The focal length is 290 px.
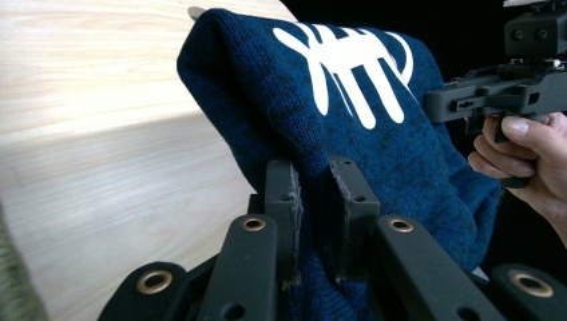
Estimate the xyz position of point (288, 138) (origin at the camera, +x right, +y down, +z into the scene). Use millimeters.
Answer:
(2, -7, 98)

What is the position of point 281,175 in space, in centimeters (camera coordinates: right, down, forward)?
(0.0, 0.5, 9.1)

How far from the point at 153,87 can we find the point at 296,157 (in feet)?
0.91

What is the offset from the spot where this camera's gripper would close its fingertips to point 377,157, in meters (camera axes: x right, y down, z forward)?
(0.042, -0.008, 0.048)

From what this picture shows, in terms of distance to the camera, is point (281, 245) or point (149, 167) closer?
point (281, 245)

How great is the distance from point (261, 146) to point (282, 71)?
0.097 ft

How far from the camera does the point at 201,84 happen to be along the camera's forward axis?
0.11 metres

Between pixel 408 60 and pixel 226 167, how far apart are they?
20.2 centimetres

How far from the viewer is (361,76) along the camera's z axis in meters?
0.17

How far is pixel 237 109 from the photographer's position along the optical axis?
10.9 centimetres

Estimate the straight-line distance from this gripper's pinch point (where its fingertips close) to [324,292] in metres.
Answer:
0.04

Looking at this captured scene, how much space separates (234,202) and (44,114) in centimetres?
18.2

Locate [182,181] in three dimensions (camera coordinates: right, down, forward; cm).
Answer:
(-9.6, 2.1, 27.9)

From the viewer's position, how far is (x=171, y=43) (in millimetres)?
375

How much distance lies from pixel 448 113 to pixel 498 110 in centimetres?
3.7

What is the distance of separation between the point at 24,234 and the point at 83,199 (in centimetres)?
4.1

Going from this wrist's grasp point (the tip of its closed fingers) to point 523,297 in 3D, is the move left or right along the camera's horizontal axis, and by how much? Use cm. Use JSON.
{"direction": "right", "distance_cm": 3.2}

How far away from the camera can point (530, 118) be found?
0.710ft

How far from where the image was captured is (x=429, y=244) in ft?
0.21

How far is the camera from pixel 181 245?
245 mm

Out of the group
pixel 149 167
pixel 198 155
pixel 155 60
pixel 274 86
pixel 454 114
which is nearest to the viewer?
pixel 274 86

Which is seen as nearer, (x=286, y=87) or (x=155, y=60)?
(x=286, y=87)

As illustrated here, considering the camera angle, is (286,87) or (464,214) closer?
(286,87)

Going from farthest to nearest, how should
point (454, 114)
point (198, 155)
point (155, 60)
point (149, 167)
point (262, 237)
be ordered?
point (155, 60), point (198, 155), point (149, 167), point (454, 114), point (262, 237)

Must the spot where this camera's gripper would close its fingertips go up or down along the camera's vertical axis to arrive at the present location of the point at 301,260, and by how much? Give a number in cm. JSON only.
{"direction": "down", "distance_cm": 2.6}

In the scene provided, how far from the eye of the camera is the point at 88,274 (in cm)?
20.2

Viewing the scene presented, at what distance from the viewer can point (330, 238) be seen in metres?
0.09
